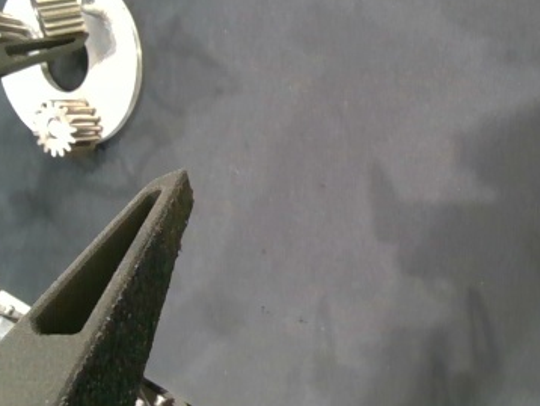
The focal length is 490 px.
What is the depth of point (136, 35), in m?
0.367
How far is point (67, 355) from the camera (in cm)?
7.3
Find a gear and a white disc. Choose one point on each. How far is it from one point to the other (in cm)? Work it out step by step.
Gear: pixel (67, 121), depth ~ 36.1 cm
White disc: pixel (107, 91), depth ~ 37.5 cm
Difference across the image ~ 3.5 cm
Depth difference = 37.5 - 36.1 = 1.4 cm
Distance = sqrt(difference across the image**2 + depth difference**2) = sqrt(3.5**2 + 1.4**2) = 3.8 cm
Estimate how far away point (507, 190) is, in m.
0.305
